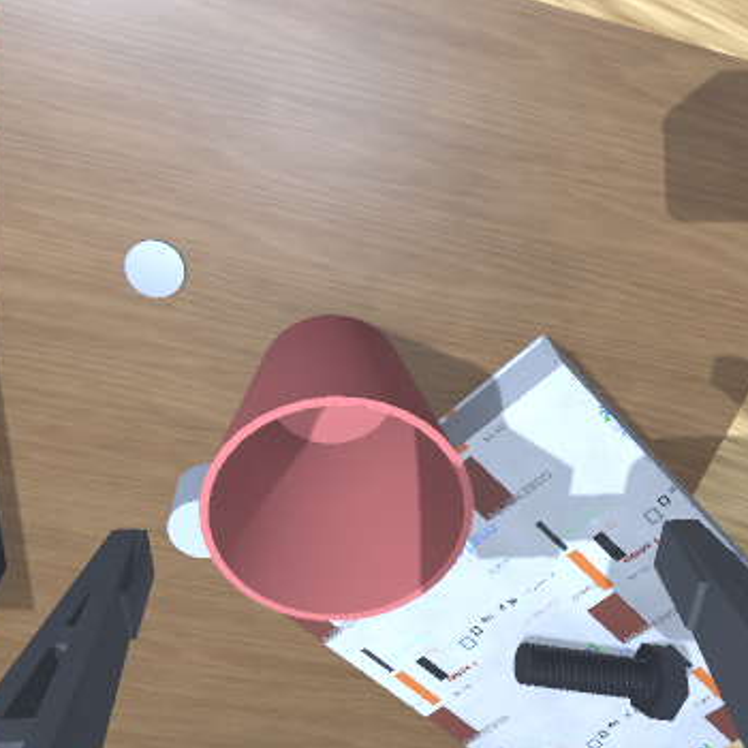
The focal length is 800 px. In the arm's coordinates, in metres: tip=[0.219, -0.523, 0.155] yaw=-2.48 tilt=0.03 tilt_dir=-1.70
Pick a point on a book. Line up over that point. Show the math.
Book: pixel (550, 588)
Going straight down, the gripper lands at: (353, 218)
Error right in the picture ≈ 0.090 m
Error up in the picture ≈ -0.165 m
Picture right, in the arm's axes = (cos(yaw), sin(yaw)) = (cos(-2.48), sin(-2.48)) = (-0.789, -0.614)
Picture up, in the arm's axes = (-sin(yaw), cos(yaw)) = (0.614, -0.789)
Move = error right × picture right + error up × picture up = 0.090 × (-0.789, -0.614) + (-0.165) × (0.614, -0.789) = (-0.172, 0.075) m
Target = tip + move = (0.219, -0.523) + (-0.172, 0.075) = (0.047, -0.448) m
Distance to move = √((-0.172)² + 0.075²) = 0.188 m
Lined up before moving (within 0.02 m)? 0.188 ≥ 0.02, so no
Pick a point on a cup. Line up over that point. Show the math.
Cup: pixel (334, 479)
Going straight down, the gripper lands at: (353, 218)
Error right in the picture ≈ -0.010 m
Error up in the picture ≈ -0.104 m
Picture right, in the arm's axes = (cos(yaw), sin(yaw)) = (cos(-2.48), sin(-2.48)) = (-0.789, -0.614)
Picture up, in the arm's axes = (-sin(yaw), cos(yaw)) = (0.614, -0.789)
Move = error right × picture right + error up × picture up = -0.010 × (-0.789, -0.614) + (-0.104) × (0.614, -0.789) = (-0.056, 0.088) m
Target = tip + move = (0.219, -0.523) + (-0.056, 0.088) = (0.163, -0.435) m
Distance to move = √((-0.056)² + 0.088²) = 0.104 m
Lined up before moving (within 0.02 m)? 0.104 ≥ 0.02, so no
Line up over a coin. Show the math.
Coin: pixel (154, 268)
Going straight down, the gripper lands at: (353, 218)
Error right in the picture ≈ -0.080 m
Error up in the picture ≈ -0.018 m
Picture right, in the arm's axes = (cos(yaw), sin(yaw)) = (cos(-2.48), sin(-2.48)) = (-0.789, -0.614)
Picture up, in the arm's axes = (-sin(yaw), cos(yaw)) = (0.614, -0.789)
Move = error right × picture right + error up × picture up = -0.080 × (-0.789, -0.614) + (-0.018) × (0.614, -0.789) = (0.052, 0.063) m
Target = tip + move = (0.219, -0.523) + (0.052, 0.063) = (0.271, -0.460) m
Distance to move = √(0.052² + 0.063²) = 0.082 m
Lined up before moving (within 0.02 m)? 0.082 ≥ 0.02, so no
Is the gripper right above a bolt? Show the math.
Bolt: pixel (610, 674)
Going straight down, the gripper lands at: (353, 218)
Error right in the picture ≈ 0.116 m
Error up in the picture ≈ -0.201 m
Picture right, in the arm's axes = (cos(yaw), sin(yaw)) = (cos(-2.48), sin(-2.48)) = (-0.789, -0.614)
Picture up, in the arm's axes = (-sin(yaw), cos(yaw)) = (0.614, -0.789)
Move = error right × picture right + error up × picture up = 0.116 × (-0.789, -0.614) + (-0.201) × (0.614, -0.789) = (-0.215, 0.087) m
Target = tip + move = (0.219, -0.523) + (-0.215, 0.087) = (0.004, -0.436) m
Distance to move = √((-0.215)² + 0.087²) = 0.232 m
Lined up (within 0.02 m)? 0.232 ≥ 0.02, so no
